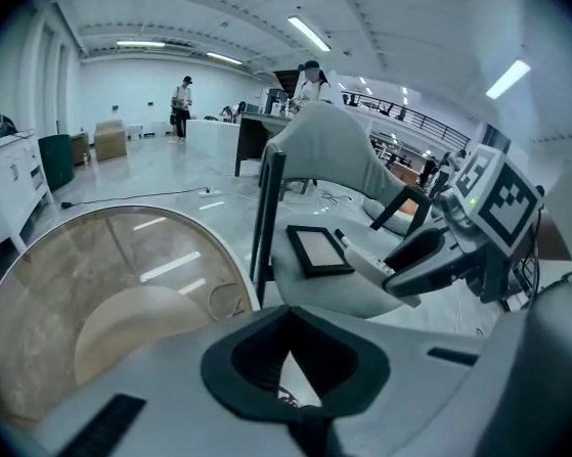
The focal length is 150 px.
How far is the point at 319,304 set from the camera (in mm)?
246

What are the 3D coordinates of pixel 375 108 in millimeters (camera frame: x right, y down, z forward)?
(4162, -5684, 5642)

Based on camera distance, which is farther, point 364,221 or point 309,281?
point 364,221

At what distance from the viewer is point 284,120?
1156 millimetres

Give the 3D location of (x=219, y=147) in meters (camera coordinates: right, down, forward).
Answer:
(-1.091, -1.329, 2.277)

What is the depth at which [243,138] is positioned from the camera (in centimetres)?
157.5

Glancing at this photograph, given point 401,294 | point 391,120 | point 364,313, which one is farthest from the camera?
point 391,120

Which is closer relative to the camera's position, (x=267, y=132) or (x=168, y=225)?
(x=168, y=225)

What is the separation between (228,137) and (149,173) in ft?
4.52

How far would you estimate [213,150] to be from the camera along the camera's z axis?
2303mm

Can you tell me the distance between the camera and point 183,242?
0.31 metres

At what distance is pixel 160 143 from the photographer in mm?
2826

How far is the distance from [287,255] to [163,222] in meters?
0.31

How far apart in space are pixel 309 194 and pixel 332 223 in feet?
4.63

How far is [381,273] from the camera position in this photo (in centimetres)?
16.8

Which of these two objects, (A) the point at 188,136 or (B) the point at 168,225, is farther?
(A) the point at 188,136

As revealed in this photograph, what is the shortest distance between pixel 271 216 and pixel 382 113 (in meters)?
8.80

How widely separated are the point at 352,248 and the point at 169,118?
20.915 feet

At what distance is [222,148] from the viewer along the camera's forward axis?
2333 mm

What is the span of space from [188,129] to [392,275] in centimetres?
387.7

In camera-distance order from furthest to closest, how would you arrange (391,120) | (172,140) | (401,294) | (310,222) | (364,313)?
1. (391,120)
2. (172,140)
3. (310,222)
4. (364,313)
5. (401,294)

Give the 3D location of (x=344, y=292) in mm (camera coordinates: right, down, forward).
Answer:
(108, 120, 265)

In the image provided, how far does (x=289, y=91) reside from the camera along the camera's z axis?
4513 mm
